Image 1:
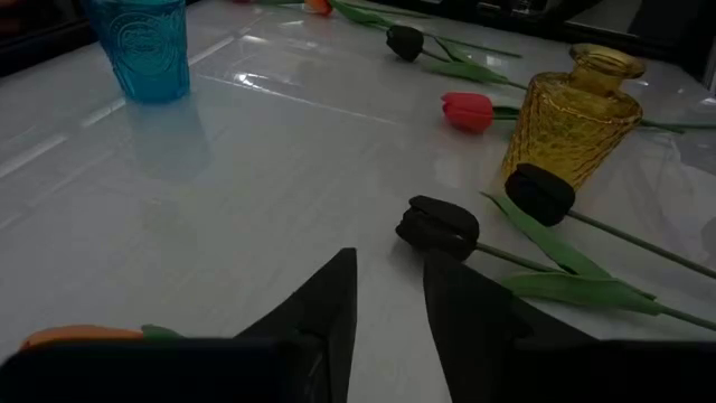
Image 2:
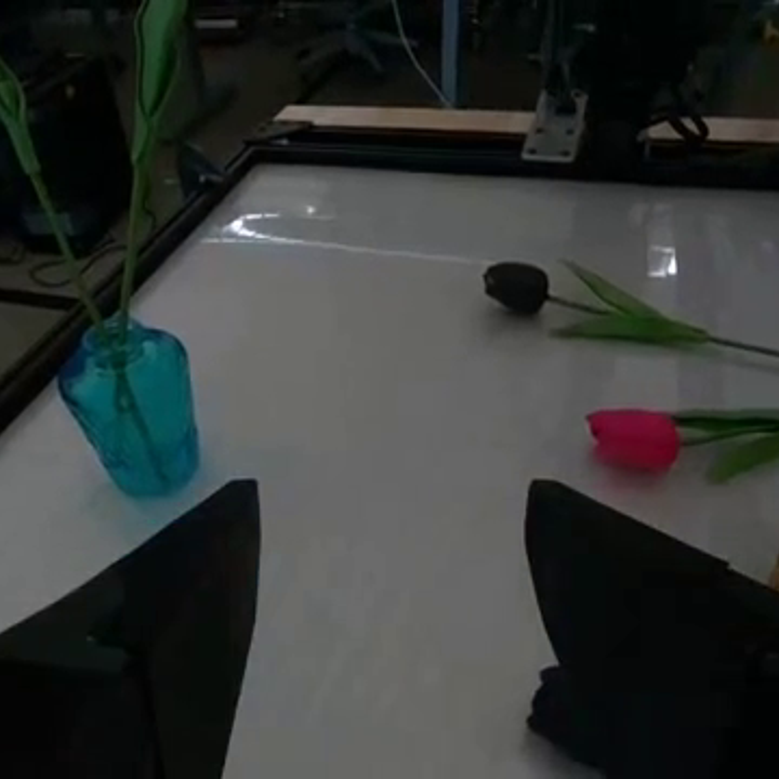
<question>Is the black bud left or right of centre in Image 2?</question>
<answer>right</answer>
